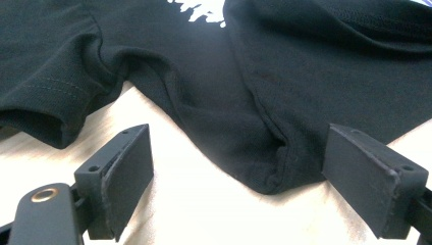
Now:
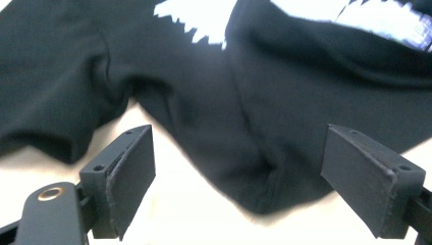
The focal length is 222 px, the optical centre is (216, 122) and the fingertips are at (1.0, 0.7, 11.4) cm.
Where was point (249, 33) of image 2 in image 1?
[249, 7]
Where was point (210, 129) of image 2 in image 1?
[211, 106]
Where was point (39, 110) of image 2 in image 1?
[25, 91]
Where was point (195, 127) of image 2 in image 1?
[195, 105]
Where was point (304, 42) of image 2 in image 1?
[308, 12]
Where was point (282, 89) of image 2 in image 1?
[287, 63]
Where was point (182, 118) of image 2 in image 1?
[181, 97]
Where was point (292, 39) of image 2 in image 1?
[296, 9]
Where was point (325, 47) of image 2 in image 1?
[332, 16]
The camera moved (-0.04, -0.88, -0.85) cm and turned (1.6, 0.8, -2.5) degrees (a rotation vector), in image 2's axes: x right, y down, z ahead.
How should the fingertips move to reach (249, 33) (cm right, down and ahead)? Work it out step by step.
Match in image 1: (249, 7)
Lens distortion: small
With the camera's turn undone = (249, 7) rotated by (-1.6, -0.8, 2.5) degrees = (250, 16)
Shift in y = 16 - 33 = -17 px
Pixels from centre = 16 - 122 = -106 px
Depth = (focal length · move down - pixels from centre · move ahead) / shift = (222 · (-0.88) - (-106) · (-0.85)) / (-17) = (-195.36 - 90.1) / (-17) = -285.46 / (-17) = 16.8 cm
Right of the camera = (x - centre x) · depth / focal length = (249 - 216) · 16.8 / 222 = 2.5 cm
Down from the camera = (y - centre y) · depth / focal length = (33 - 122) · 16.8 / 222 = -6.7 cm
From the fingertips = (right, down, depth) - fingertips = (2.5, -6.7, 16.8) - (1.0, 0.7, 11.4) = (1.5, -7.4, 5.4) cm
Between the fingers? no
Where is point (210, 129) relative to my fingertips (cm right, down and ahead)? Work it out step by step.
Match in image 1: (211, 106)
Lens distortion: small
With the camera's turn undone = (211, 106) rotated by (-1.6, -0.8, 2.5) degrees = (208, 112)
Shift in y = 112 - 129 = -17 px
Pixels from centre = 112 - 122 = -10 px
Depth = (focal length · move down - pixels from centre · move ahead) / shift = (222 · (-0.88) - (-10) · (-0.85)) / (-17) = (-195.36 - 8.5) / (-17) = -203.86 / (-17) = 12.0 cm
Right of the camera = (x - centre x) · depth / focal length = (210 - 216) · 12.0 / 222 = -0.3 cm
Down from the camera = (y - centre y) · depth / focal length = (129 - 122) · 12.0 / 222 = 0.4 cm
From the fingertips = (right, down, depth) - fingertips = (-0.3, 0.4, 12.0) - (1.0, 0.7, 11.4) = (-1.3, -0.3, 0.6) cm
Between the fingers? maybe
